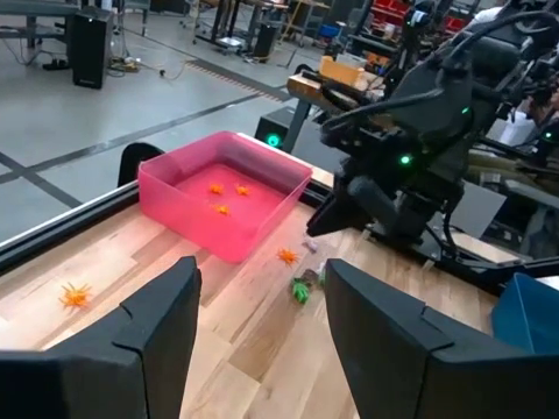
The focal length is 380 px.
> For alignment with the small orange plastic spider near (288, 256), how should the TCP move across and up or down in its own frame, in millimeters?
68 mm right, 186 mm down
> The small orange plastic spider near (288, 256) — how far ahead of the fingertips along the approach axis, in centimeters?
Approx. 38.6 cm
